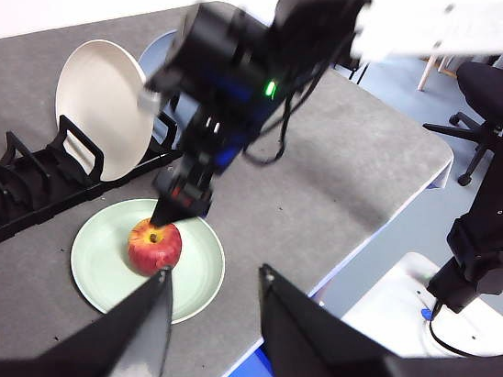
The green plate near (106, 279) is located 0.436 m from the end effector's fingertips.
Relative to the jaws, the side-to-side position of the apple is 0.075 m to the left.
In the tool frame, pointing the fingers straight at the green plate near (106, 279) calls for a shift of 0.142 m to the left and 0.218 m down.
